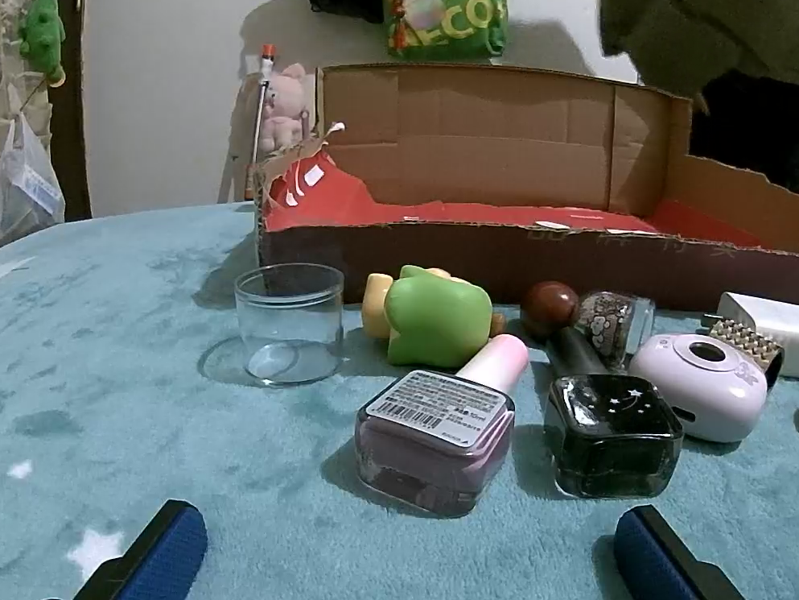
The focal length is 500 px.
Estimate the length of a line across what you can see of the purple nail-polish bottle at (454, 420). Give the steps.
Real size ≈ 3.7 cm
Edge pixels: (369, 401), (511, 433)
Apparent size = √((511 - 369)² + (433 - 401)²) = 146 px
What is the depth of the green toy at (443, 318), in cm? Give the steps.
Real size ≈ 3.8 cm
Edge pixels: (382, 313), (491, 323)
Apparent size = √((491 - 382)² + (323 - 313)²) = 109 px
Depth = focal length · real size / apparent size = 500 · 3.8 / 109 = 17.4 cm
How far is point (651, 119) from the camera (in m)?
0.41
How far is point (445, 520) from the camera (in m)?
0.12
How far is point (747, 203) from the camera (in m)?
0.32
